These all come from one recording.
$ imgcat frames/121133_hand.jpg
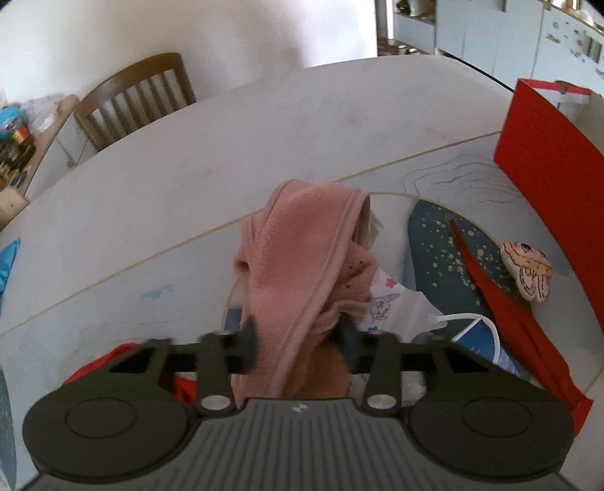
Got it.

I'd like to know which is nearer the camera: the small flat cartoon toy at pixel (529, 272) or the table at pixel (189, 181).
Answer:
small flat cartoon toy
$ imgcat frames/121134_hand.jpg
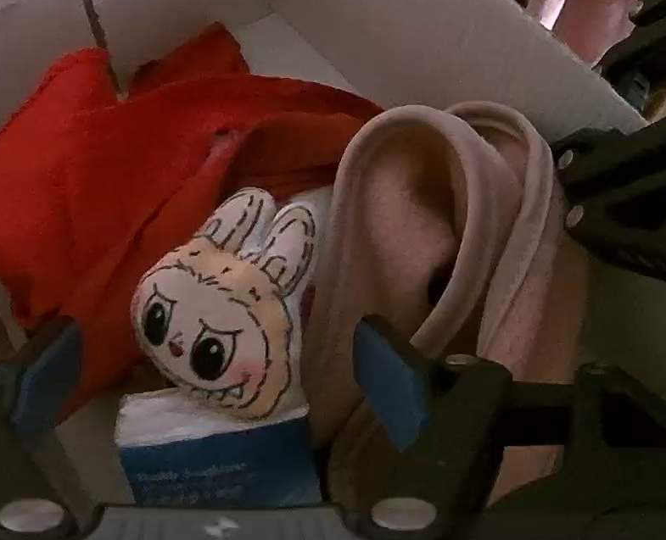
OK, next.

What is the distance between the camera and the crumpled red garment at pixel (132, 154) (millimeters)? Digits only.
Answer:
209
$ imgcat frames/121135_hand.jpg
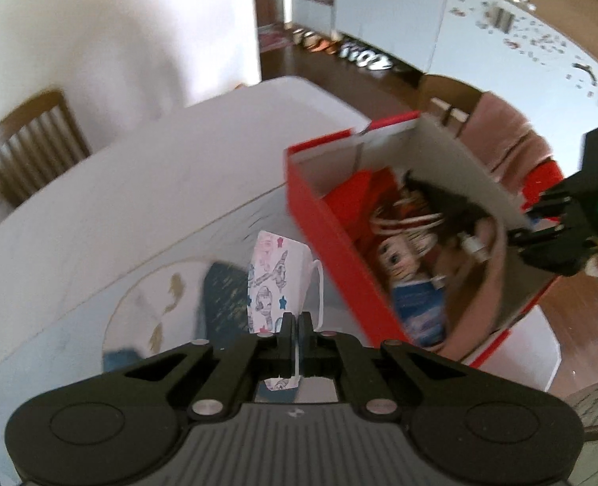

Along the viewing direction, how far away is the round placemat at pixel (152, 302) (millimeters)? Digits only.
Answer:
319
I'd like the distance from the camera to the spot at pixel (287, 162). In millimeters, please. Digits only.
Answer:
304
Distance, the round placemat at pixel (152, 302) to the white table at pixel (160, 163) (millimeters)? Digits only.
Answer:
238
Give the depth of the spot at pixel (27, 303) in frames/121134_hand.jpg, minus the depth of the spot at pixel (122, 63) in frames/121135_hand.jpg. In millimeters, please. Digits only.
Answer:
-582
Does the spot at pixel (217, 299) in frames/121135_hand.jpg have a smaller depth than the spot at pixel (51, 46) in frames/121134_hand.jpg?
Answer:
No
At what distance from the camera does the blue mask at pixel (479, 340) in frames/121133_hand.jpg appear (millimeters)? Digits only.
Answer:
138
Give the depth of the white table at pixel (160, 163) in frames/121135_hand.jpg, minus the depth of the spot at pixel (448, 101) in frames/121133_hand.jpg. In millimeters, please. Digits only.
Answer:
113
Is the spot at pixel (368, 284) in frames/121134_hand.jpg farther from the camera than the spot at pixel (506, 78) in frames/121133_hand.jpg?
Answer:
No
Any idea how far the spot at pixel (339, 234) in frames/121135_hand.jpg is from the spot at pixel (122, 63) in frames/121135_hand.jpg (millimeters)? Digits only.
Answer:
1089
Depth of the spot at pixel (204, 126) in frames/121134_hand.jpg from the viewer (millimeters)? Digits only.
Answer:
214
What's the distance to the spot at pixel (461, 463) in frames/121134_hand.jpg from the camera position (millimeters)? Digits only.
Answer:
75
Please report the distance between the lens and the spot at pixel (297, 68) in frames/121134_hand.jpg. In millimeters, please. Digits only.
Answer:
309
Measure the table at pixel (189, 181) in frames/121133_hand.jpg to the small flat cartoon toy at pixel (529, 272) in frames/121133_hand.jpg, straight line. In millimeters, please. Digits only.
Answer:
333
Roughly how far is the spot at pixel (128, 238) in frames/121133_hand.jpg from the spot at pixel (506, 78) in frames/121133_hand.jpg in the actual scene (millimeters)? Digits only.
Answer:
2341
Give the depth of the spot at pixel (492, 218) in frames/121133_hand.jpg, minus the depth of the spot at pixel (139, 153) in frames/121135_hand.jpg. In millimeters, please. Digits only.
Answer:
-239
